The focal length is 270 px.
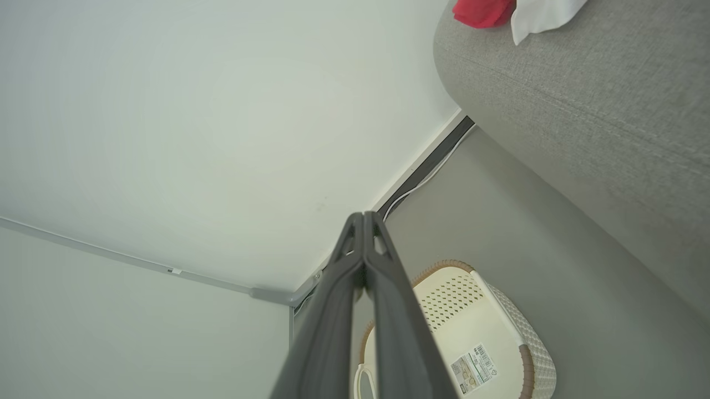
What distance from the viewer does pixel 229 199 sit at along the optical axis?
70.8 centimetres

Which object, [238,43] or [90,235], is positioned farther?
[90,235]

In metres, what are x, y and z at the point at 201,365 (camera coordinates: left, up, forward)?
(0.381, -0.419, 0.665)

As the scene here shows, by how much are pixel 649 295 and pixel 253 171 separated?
0.729 m

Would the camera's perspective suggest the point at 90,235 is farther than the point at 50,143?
Yes

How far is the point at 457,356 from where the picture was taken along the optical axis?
470mm

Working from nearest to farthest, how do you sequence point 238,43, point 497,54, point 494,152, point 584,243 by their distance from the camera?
point 497,54
point 584,243
point 238,43
point 494,152

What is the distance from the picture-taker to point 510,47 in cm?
24.7

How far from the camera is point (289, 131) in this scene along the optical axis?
62.9cm

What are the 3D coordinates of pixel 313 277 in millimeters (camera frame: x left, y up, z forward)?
(139, -270, 919)

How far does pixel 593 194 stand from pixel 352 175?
0.558m

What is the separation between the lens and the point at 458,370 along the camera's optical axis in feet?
1.494

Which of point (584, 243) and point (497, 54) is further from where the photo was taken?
point (584, 243)

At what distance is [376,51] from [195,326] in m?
0.818

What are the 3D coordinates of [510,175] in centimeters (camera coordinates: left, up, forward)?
(-31.3, 4.4, 54.7)

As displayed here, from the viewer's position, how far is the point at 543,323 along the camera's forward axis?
39.5cm

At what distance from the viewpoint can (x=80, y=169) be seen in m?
0.588

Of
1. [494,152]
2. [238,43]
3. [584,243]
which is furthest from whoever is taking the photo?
[494,152]

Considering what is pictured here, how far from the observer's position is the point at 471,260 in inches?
21.26

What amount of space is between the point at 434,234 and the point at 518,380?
0.322 m

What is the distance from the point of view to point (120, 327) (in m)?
0.618

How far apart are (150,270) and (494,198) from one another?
90.4cm

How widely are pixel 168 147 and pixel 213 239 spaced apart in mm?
289
